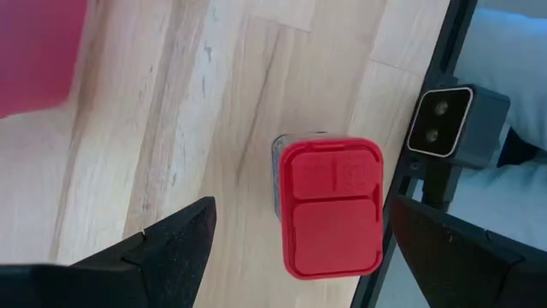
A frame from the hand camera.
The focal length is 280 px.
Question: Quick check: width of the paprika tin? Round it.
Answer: roughly 5 centimeters

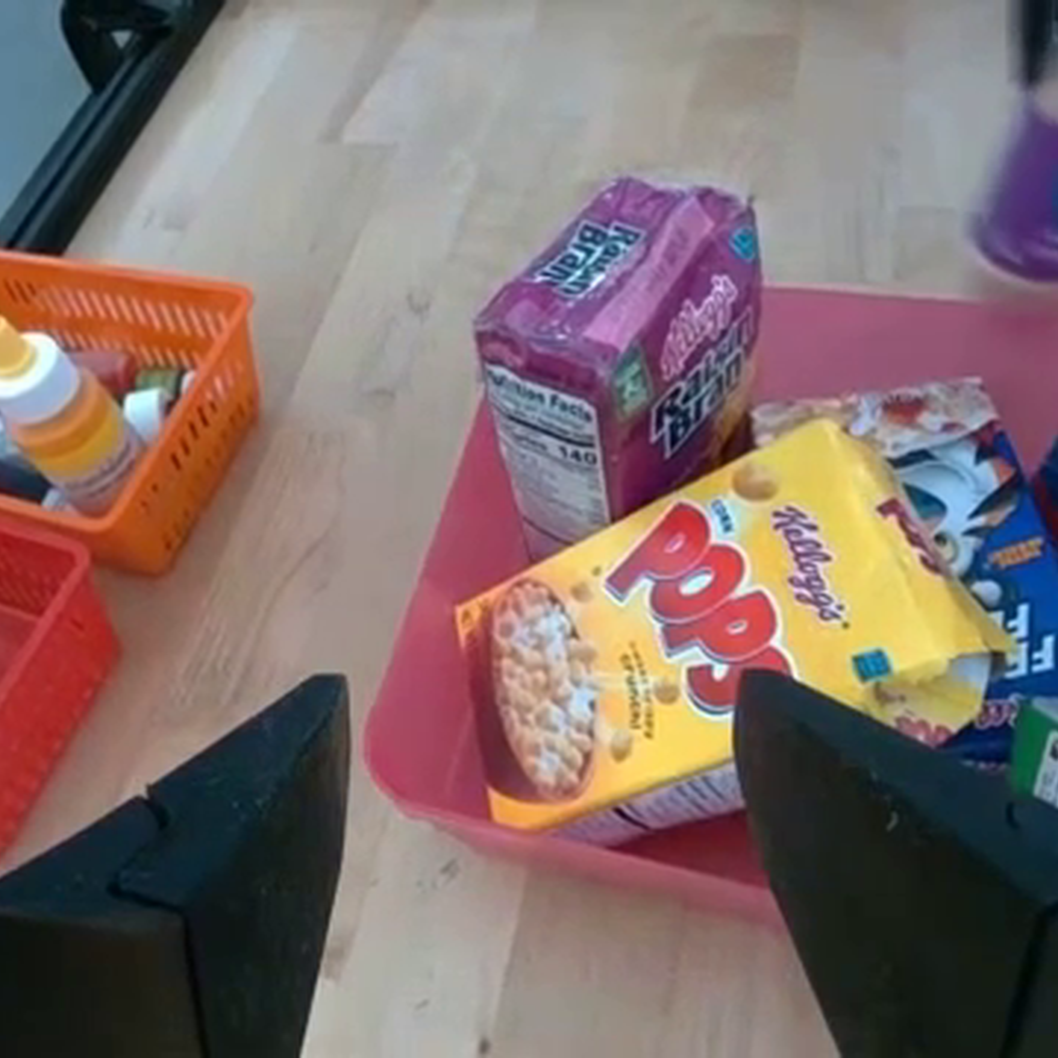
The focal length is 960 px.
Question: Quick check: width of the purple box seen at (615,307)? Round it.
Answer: roughly 8 centimeters

